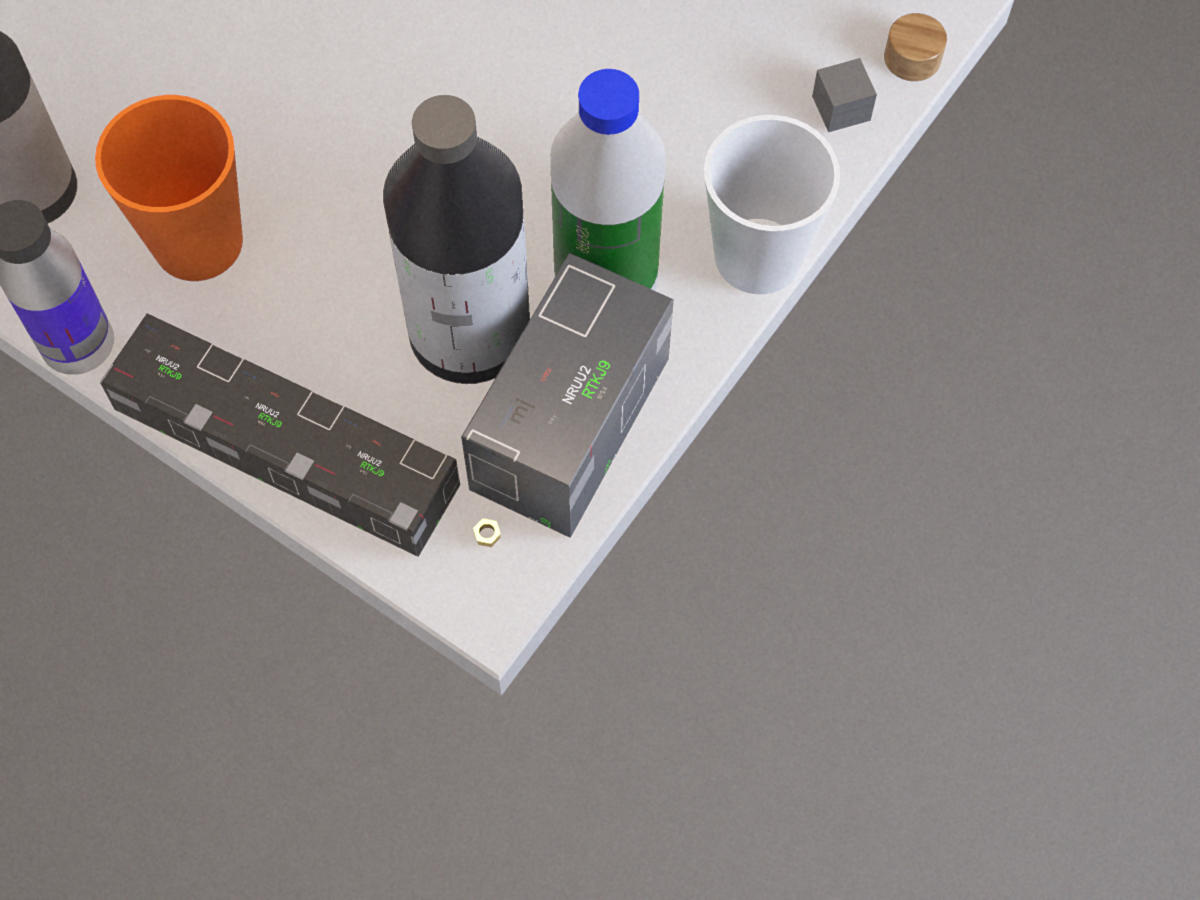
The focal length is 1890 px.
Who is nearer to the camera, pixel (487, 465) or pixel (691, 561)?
Pixel (487, 465) is nearer.
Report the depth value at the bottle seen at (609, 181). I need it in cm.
95.3 centimeters or so.
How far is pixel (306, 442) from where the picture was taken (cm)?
It's about 100.8 centimeters away.
